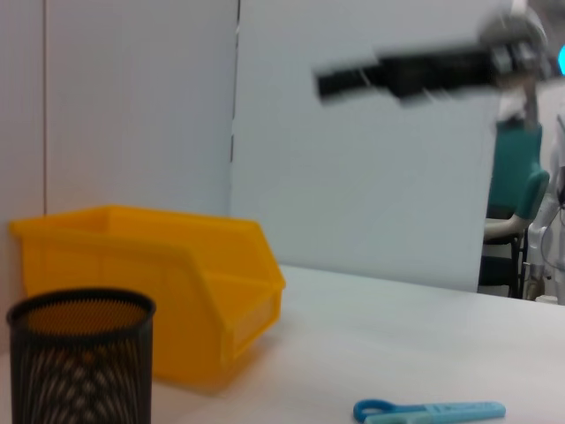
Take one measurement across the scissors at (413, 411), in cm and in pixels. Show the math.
True span ≈ 12.2 cm
Edges: (353, 411), (505, 411)
Span in pixels = 505 − 353 = 152 px
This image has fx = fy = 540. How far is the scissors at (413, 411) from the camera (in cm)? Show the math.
Distance = focal length × true span / span in pixels = 540 × 12.2 / 152 = 43.3 cm
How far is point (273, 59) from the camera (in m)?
0.84
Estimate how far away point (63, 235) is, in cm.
46.1
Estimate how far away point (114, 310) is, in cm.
35.7
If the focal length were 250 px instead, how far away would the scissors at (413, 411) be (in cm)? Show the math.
Distance = focal length × true span / span in pixels = 250 × 12.2 / 152 = 20.1 cm
